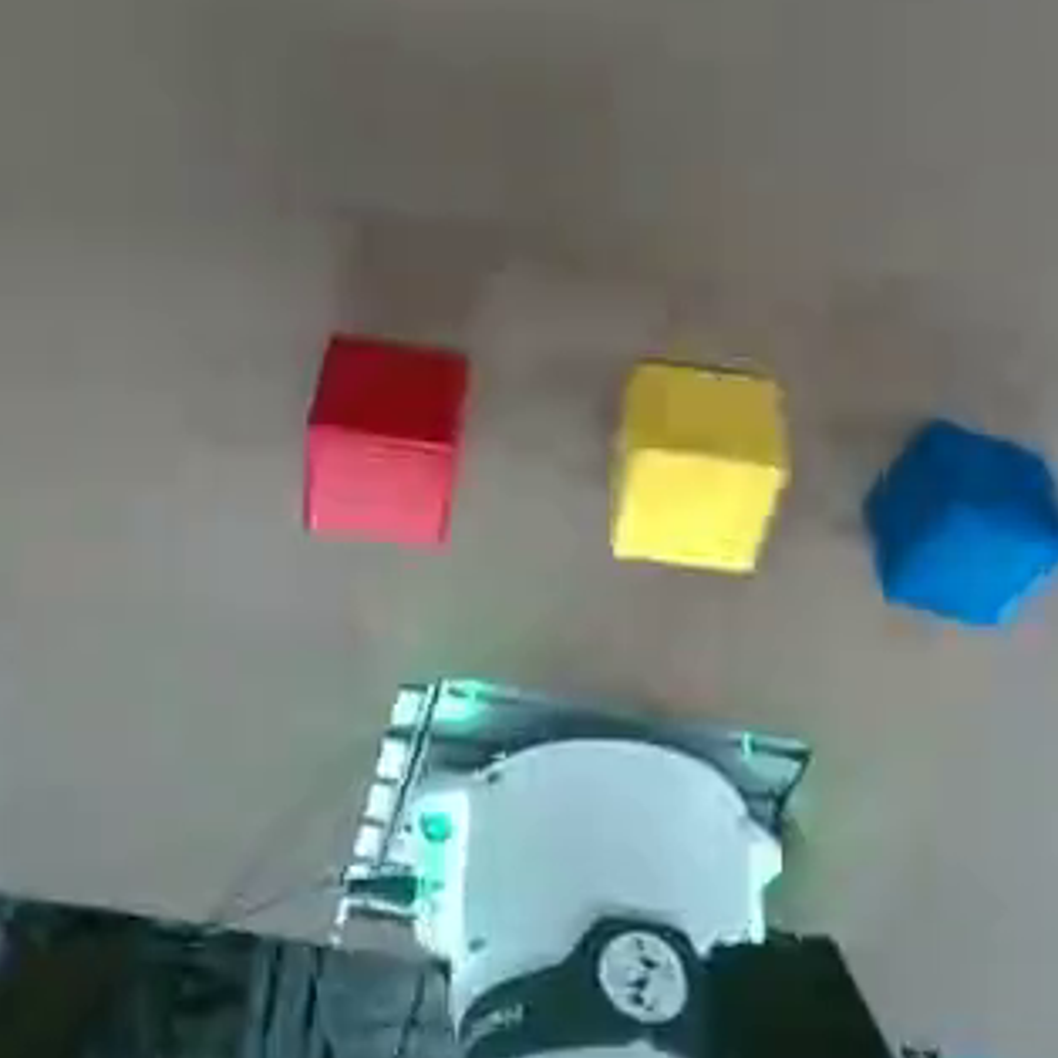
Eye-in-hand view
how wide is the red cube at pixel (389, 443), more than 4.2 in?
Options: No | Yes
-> No
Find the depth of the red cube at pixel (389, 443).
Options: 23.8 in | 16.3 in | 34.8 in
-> 16.3 in
